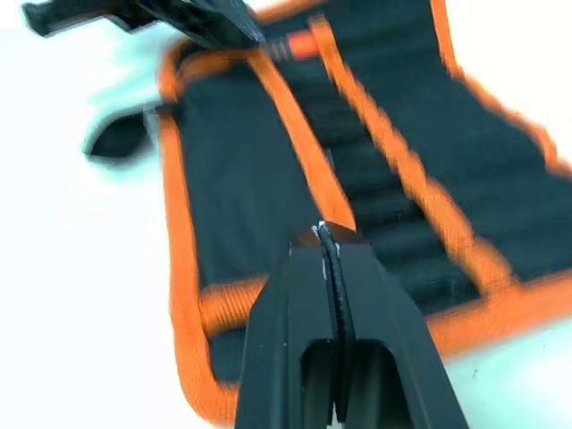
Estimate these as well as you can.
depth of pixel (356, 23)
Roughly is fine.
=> 8 inches.
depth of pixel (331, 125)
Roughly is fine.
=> 6 inches.
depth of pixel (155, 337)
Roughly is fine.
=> 4 inches.
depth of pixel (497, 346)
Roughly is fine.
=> 4 inches.
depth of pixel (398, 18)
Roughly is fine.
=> 8 inches.
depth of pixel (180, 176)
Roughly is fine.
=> 6 inches.
